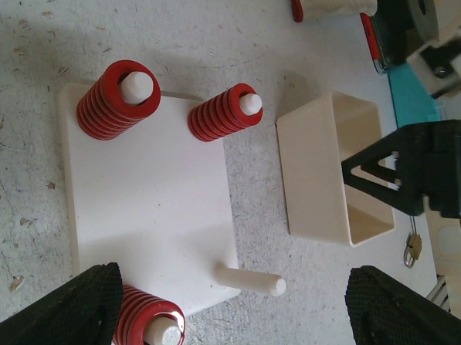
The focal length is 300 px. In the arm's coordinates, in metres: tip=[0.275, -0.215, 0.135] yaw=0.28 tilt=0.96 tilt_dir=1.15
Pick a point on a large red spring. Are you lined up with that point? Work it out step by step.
Large red spring: pixel (142, 308)
Spot straight below the gripper: (99, 265)
Offset right in the image ≈ 0.002 m
Offset up in the image ≈ -0.017 m
Image right, in the arm's axes = (cos(yaw), sin(yaw)) = (cos(0.28), sin(0.28)) = (0.961, 0.276)
Image up, in the arm's axes = (-sin(yaw), cos(yaw)) = (-0.276, 0.961)
Move = offset right × image right + offset up × image up = 0.002 × (0.961, 0.276) + (-0.017) × (-0.276, 0.961) = (0.007, -0.016) m
New position = tip + move = (0.275, -0.215) + (0.007, -0.016) = (0.282, -0.231) m
Distance to move = √(0.007² + (-0.016)²) = 0.017 m
Lined up (within 0.02 m)? 0.017 < 0.02, so yes
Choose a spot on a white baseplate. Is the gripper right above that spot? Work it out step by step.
White baseplate: pixel (147, 191)
Spot straight below the gripper: (99, 265)
Offset right in the image ≈ 0.024 m
Offset up in the image ≈ 0.049 m
Image right, in the arm's axes = (cos(yaw), sin(yaw)) = (cos(0.28), sin(0.28)) = (0.961, 0.276)
Image up, in the arm's axes = (-sin(yaw), cos(yaw)) = (-0.276, 0.961)
Move = offset right × image right + offset up × image up = 0.024 × (0.961, 0.276) + 0.049 × (-0.276, 0.961) = (0.010, 0.054) m
New position = tip + move = (0.275, -0.215) + (0.010, 0.054) = (0.285, -0.161) m
Distance to move = √(0.010² + 0.054²) = 0.055 m
Lined up (within 0.02 m)? 0.055 ≥ 0.02, so no
